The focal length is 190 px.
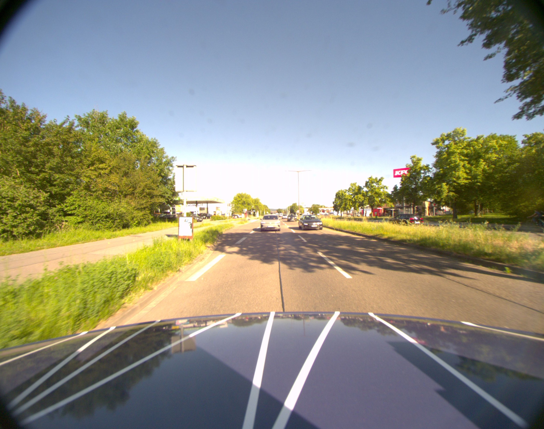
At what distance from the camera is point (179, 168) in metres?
8.92

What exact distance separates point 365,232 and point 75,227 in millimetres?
18387

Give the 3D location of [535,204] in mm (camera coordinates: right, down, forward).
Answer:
(33358, -1594, 24236)

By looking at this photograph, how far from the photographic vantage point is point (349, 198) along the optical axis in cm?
6129

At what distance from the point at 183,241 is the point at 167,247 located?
1635mm

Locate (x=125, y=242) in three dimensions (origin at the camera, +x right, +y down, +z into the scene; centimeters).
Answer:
(-832, 145, 1077)

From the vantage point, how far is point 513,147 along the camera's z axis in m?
28.3

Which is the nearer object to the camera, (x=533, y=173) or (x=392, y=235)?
(x=392, y=235)

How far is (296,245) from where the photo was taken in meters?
10.0

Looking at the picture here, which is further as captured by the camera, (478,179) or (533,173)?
(478,179)

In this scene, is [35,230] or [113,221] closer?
[35,230]

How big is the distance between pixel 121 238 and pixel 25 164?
5.80 meters

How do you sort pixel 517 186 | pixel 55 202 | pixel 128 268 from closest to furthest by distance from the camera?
pixel 128 268, pixel 55 202, pixel 517 186

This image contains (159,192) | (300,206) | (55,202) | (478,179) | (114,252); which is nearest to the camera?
(114,252)

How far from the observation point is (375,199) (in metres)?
47.3

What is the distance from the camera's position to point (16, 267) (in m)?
5.74

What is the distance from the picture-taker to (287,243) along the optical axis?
1042cm

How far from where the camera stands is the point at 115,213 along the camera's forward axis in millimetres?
14049

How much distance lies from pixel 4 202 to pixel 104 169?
22.9 ft

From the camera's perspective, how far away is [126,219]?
15190 millimetres

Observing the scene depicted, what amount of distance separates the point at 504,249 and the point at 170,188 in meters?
26.8

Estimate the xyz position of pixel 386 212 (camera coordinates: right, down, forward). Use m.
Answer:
(38.23, -1.47, 64.32)

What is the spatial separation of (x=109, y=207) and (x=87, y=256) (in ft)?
27.8
